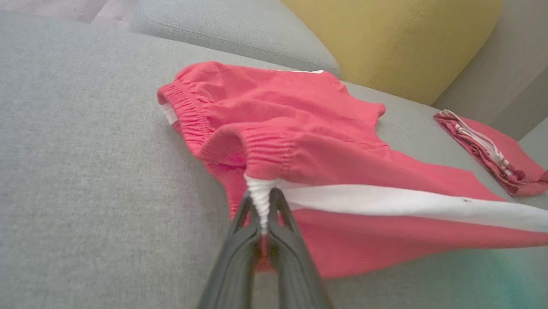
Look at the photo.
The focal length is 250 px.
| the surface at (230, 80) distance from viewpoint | 261 mm |
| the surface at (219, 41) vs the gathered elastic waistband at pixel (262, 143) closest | the gathered elastic waistband at pixel (262, 143) |
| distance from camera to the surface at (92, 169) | 161 mm |
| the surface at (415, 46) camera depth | 662 mm |
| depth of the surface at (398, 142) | 349 mm |
